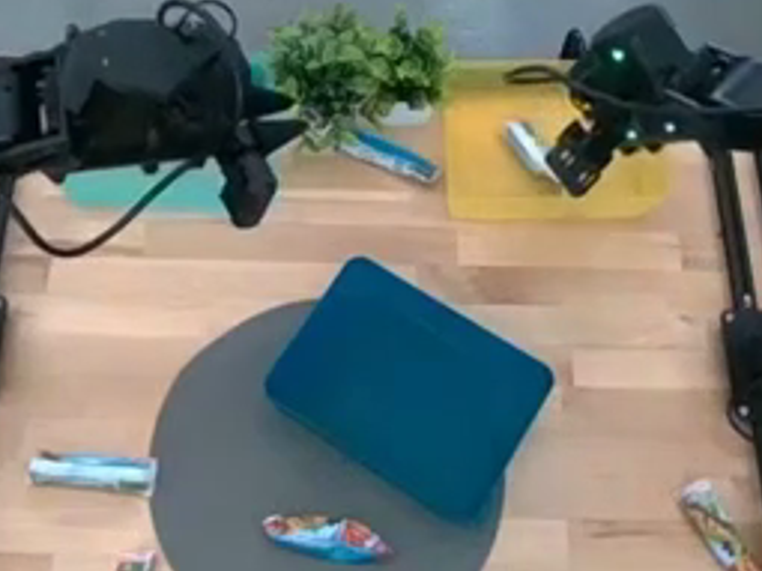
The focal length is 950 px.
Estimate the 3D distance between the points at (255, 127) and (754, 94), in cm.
41.8
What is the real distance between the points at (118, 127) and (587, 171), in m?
0.50
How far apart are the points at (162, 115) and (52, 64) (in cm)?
8.6
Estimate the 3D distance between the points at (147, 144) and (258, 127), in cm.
8.7
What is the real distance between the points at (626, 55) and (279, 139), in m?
0.33
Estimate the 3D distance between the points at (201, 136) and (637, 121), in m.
0.43
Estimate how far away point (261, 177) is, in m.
0.71
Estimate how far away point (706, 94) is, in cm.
81.3
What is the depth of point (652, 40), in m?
0.85
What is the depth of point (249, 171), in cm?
71.2
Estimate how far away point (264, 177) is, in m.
0.71
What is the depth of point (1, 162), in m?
0.66
